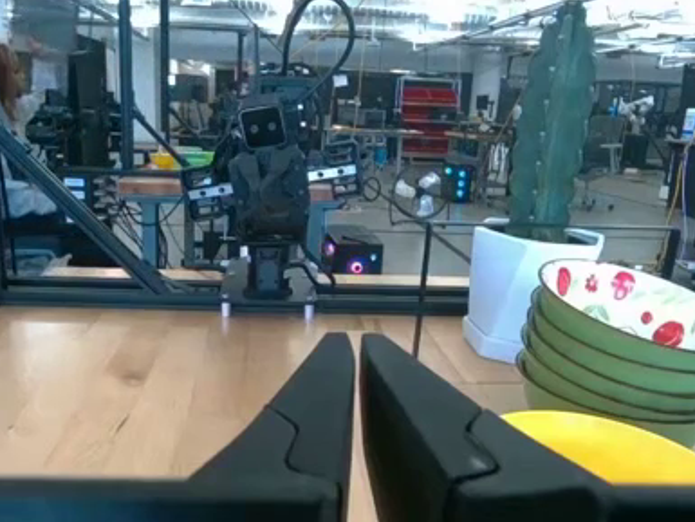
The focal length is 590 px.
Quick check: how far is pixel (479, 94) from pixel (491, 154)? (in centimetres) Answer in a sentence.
Pixel (479, 94) and pixel (491, 154) sit about 57.7 cm from each other.

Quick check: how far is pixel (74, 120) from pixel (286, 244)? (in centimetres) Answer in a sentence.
Pixel (74, 120) and pixel (286, 244) sit about 167.2 cm from each other.

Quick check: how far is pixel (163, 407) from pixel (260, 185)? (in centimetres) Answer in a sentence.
Pixel (163, 407) and pixel (260, 185) sit about 23.7 cm from each other.

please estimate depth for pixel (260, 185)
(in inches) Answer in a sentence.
Pixel (260, 185) appears at a camera distance of 23.4 in.

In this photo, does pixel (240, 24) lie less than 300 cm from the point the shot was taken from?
No

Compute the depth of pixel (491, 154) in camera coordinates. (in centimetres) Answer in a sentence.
In this image, the depth of pixel (491, 154) is roughly 468.9 cm.

